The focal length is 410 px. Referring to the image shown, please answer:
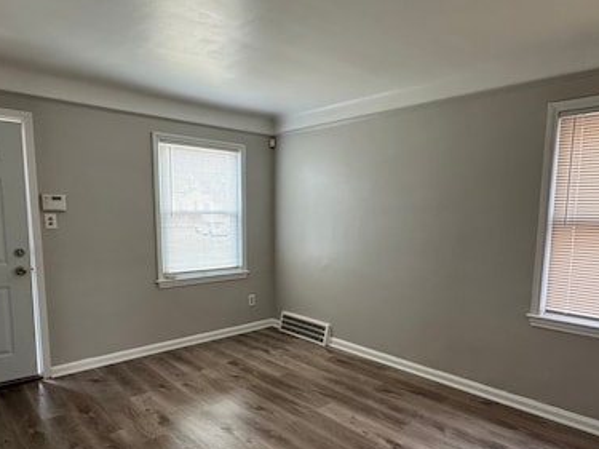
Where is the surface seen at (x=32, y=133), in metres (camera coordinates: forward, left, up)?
(3.29, 2.05, 0.67)

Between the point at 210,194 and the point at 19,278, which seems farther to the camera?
the point at 210,194

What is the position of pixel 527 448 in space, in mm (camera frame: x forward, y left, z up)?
(2311, -1397, -1376)

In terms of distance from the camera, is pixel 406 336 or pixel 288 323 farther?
pixel 288 323

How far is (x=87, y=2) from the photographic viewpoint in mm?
2176

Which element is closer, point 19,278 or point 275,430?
point 275,430

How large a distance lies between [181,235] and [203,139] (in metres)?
1.00

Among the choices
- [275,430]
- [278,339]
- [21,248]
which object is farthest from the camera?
[278,339]

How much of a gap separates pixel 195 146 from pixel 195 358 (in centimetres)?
211

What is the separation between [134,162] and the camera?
382 cm

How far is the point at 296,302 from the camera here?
183 inches

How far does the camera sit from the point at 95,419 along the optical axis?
267 cm

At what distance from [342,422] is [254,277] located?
239cm

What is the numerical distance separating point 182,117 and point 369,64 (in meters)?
1.94

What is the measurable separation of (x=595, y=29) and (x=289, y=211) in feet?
10.1

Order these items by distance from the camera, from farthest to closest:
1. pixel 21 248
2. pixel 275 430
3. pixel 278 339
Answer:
pixel 278 339, pixel 21 248, pixel 275 430

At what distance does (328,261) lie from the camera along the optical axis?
425 cm

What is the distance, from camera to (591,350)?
251 centimetres

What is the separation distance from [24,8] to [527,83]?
3023 mm

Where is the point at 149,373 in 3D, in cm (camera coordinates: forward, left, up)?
(345, 130, -131)

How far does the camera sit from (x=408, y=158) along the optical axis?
3537 mm

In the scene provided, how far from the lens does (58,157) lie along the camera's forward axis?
11.2 ft

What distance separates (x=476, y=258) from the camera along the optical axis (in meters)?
3.09
